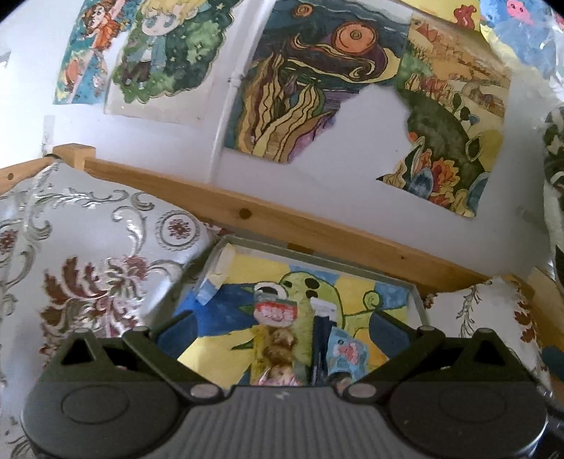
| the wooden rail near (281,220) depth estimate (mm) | 447 |
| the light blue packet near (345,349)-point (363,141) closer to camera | light blue packet near (345,349) |
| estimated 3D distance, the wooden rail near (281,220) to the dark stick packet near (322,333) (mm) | 195 |
